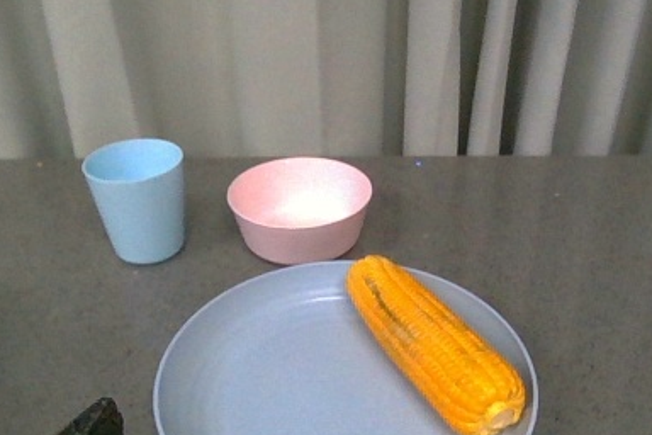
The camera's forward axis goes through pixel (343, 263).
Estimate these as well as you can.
Determine where the corn lies with respect to the gripper's fingertips, reporting x, y, z in centimeters with camera axes x right, y down, z forward.
[4.7, 2.5, 29.9]
